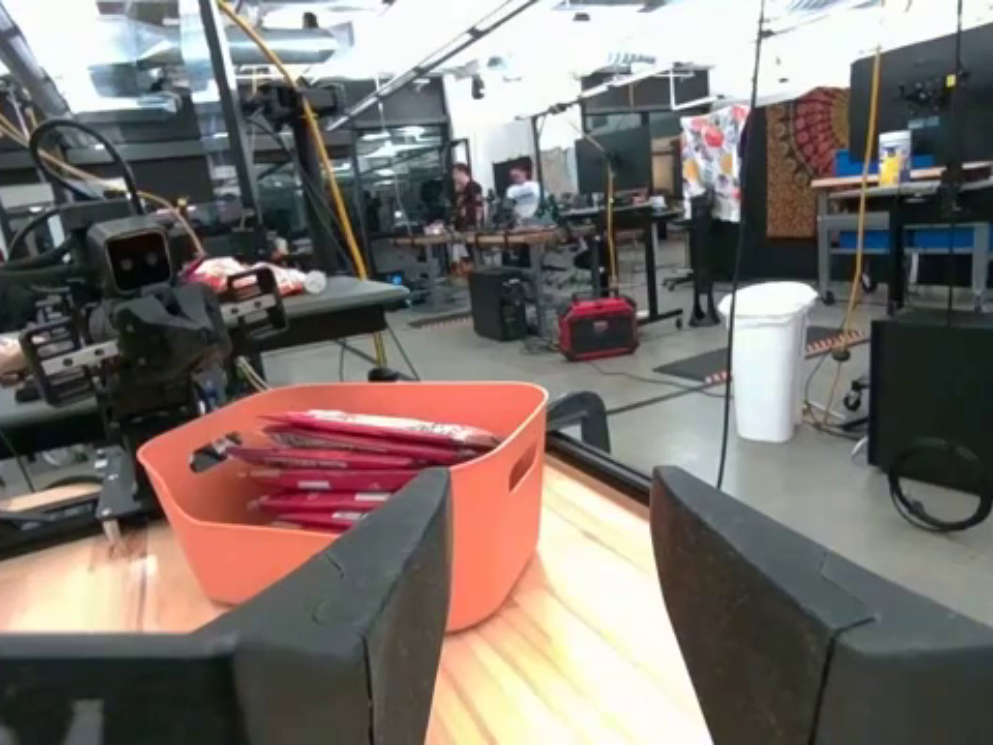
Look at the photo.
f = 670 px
### Lining up with the orange basket seen at (241, 555) — what's the left/right and up/down move for the gripper?
Left: 18.0 cm and down: 21.0 cm.

### do i go right to grab the red popcorn bag seen at (392, 427)? Answer yes or no.
No.

### How far ahead of your fingertips is the orange basket seen at (241, 555), counting only the way the gripper faces?
About 27.3 cm.

### How far is the red popcorn bag seen at (392, 427) beyond where the jaws currently end, along the gripper axis?
About 33.8 cm.

